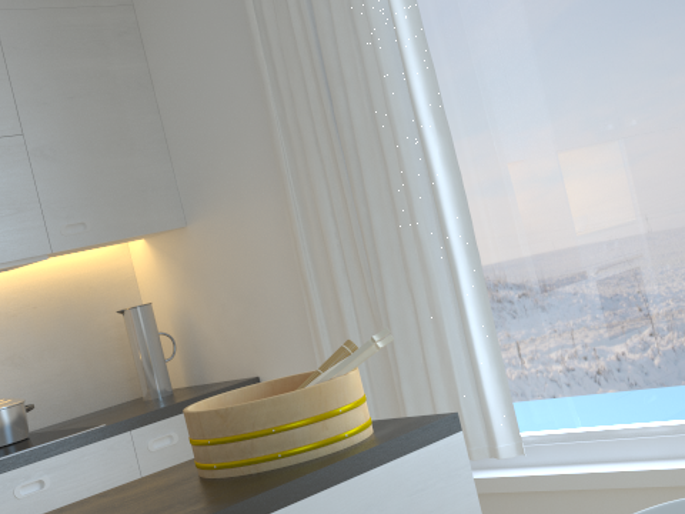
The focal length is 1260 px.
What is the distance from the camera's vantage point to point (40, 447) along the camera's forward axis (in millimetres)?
3942

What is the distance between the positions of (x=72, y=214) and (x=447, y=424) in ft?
7.25

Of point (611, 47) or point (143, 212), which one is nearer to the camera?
point (611, 47)

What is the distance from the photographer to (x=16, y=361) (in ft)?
15.1

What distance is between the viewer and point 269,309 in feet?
14.8

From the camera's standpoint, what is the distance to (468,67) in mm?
3839

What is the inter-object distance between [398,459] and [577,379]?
4.65 feet

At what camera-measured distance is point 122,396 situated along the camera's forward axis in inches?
192

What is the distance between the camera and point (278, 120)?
4.23 m

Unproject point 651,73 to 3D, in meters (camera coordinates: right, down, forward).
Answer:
(0.83, -0.49, 3.42)

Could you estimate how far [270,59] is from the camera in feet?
13.8

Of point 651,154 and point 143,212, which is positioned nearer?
point 651,154

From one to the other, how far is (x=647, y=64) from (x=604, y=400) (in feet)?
3.22

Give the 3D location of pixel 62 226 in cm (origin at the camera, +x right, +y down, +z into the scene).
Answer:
(-97, -11, 437)

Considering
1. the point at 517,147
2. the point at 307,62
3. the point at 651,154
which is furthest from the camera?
the point at 307,62

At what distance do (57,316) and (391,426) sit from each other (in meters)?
2.41

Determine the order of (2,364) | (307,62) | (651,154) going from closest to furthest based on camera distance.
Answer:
(651,154), (307,62), (2,364)

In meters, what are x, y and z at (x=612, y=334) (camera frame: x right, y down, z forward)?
(0.78, 0.22, 3.65)

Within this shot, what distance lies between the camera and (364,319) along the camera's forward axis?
13.4 feet

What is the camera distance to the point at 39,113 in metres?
4.38

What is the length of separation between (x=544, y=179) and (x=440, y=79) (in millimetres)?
478

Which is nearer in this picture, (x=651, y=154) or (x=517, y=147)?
(x=651, y=154)

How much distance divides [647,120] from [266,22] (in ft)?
4.48
